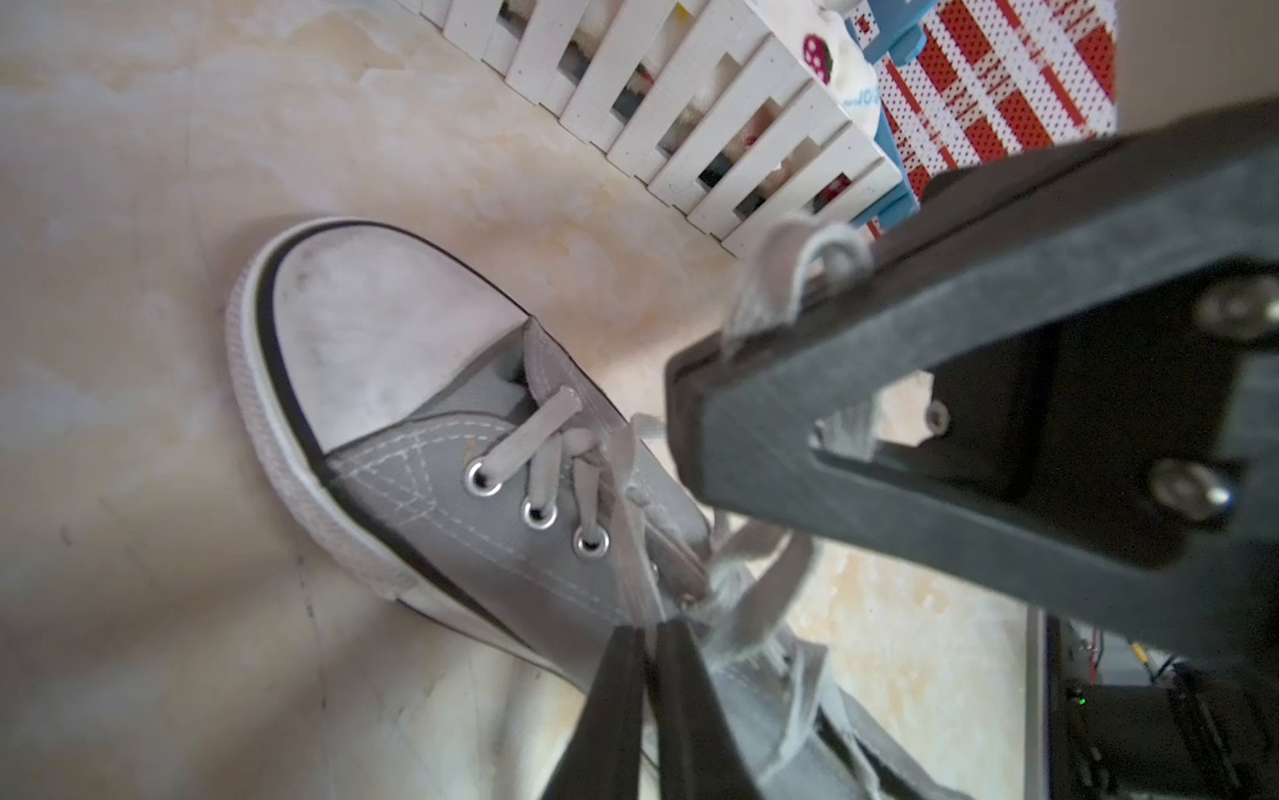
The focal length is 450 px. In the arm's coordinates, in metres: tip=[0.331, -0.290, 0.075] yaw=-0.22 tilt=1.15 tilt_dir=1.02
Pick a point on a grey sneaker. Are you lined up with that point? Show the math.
Grey sneaker: pixel (455, 462)
Spot straight below the gripper: (574, 659)
Offset right in the picture ≈ -0.042 m
Offset up in the picture ≈ 0.038 m
Picture right, in the arm's axes = (cos(yaw), sin(yaw)) = (cos(-0.22), sin(-0.22)) = (0.976, -0.218)
Picture up, in the arm's axes = (-sin(yaw), cos(yaw)) = (0.218, 0.976)
Move = offset right * picture right + offset up * picture up = -0.042 * (0.976, -0.218) + 0.038 * (0.218, 0.976) = (-0.033, 0.046) m
New position = tip + move = (0.331, -0.290) + (-0.033, 0.046) = (0.298, -0.244) m
Length of the move = sqrt((-0.033)^2 + 0.046^2) = 0.057 m
Lined up (within 0.02 m)? 0.057 >= 0.02, so no
